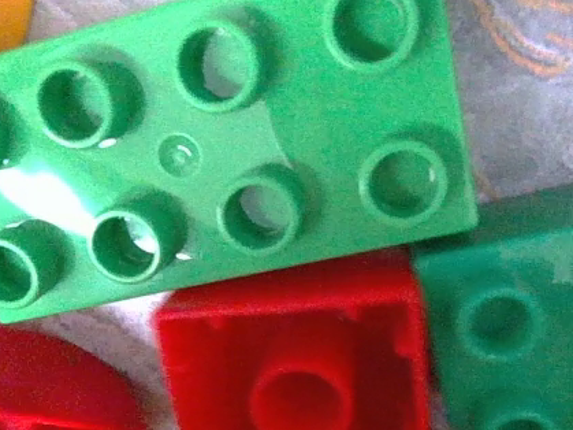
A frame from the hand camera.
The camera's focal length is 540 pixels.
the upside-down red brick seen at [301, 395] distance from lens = 63 mm.
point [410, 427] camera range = 64 mm.
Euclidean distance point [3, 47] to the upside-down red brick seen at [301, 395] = 62 mm.
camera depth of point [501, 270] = 61 mm.
